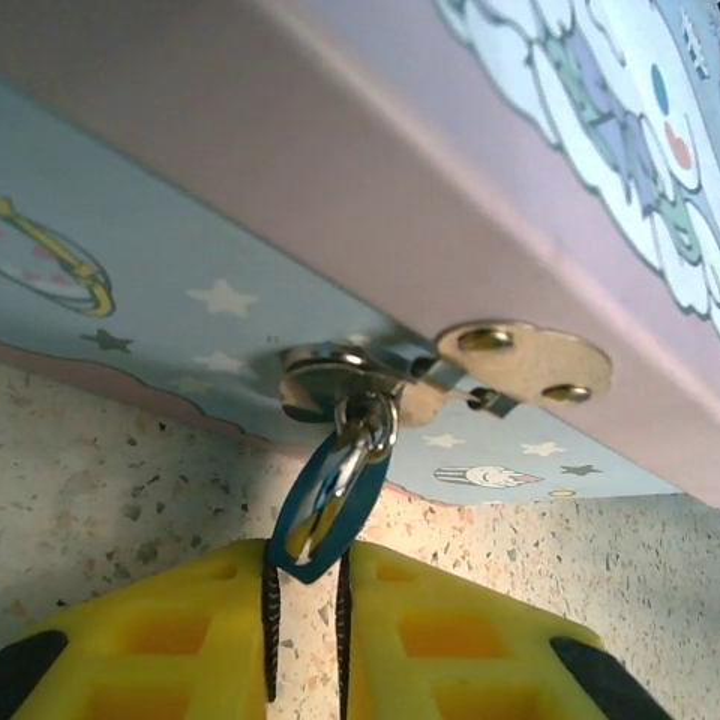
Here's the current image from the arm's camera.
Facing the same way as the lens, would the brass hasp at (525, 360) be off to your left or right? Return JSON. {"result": "right"}
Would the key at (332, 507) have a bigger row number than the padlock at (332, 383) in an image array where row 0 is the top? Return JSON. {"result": "yes"}
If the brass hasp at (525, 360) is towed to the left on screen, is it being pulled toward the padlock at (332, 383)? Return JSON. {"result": "yes"}
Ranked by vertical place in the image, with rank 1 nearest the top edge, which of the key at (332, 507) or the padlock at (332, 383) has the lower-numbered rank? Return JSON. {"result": "the padlock"}
